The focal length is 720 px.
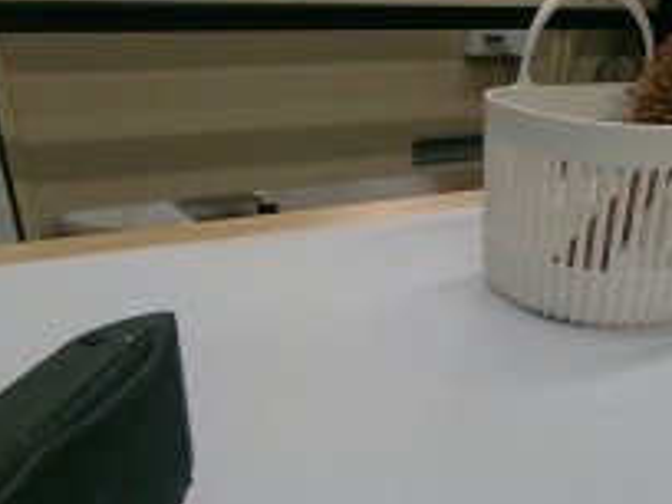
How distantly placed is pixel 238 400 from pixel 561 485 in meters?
0.131

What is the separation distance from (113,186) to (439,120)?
702mm

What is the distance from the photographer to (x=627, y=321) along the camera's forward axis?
1.076 feet

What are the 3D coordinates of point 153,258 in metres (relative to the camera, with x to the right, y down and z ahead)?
(-0.103, 0.005, 0.436)

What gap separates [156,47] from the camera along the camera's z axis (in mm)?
1384

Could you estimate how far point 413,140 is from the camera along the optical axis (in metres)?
1.638

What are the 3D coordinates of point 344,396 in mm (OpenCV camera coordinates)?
(4, 59, 290)

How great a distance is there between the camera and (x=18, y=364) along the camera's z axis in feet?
1.066

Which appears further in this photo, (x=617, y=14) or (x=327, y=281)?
(x=617, y=14)

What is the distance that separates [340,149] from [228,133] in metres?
0.243

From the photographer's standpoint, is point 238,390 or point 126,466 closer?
point 126,466

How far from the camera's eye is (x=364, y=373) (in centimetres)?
30.7

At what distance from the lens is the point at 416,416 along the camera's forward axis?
10.84 inches

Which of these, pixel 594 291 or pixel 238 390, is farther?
pixel 594 291

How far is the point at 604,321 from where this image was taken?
1.084ft

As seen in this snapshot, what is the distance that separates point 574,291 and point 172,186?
49.31 inches

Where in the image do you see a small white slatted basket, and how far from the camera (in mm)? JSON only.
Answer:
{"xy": [627, 209], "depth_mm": 306}

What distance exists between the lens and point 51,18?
1.044 m
